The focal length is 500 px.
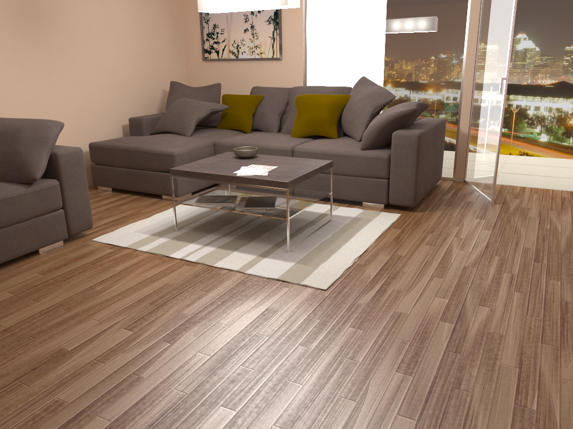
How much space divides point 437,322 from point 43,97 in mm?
4619

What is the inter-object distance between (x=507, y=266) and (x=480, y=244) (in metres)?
0.44

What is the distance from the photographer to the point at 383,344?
8.44 ft

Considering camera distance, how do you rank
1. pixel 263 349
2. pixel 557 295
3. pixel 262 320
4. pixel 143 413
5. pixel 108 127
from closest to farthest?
pixel 143 413 → pixel 263 349 → pixel 262 320 → pixel 557 295 → pixel 108 127

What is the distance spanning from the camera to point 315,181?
5082 mm

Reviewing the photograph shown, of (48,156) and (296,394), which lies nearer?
(296,394)

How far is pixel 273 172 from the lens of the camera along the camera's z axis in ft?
12.9

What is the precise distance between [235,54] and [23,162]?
376 cm

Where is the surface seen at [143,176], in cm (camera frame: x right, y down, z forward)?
(-153, -41, 531)

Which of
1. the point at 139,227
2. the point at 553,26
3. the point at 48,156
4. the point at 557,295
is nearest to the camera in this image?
the point at 557,295

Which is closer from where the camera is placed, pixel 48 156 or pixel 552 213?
pixel 48 156

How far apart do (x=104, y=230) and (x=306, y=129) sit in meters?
2.42

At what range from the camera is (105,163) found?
5.53 metres

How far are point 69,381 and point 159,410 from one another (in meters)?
0.51

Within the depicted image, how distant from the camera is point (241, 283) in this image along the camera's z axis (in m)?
3.29

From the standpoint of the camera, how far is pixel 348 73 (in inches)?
242

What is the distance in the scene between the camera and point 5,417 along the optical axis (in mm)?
2085

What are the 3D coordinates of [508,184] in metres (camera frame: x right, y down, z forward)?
(2.54, -0.35, 5.69)

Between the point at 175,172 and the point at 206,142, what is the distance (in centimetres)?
145

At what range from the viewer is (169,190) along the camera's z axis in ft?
17.0

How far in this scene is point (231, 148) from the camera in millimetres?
5450

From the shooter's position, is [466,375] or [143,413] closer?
[143,413]

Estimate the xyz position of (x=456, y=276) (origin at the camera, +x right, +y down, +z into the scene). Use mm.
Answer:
(1150, 417, 3350)
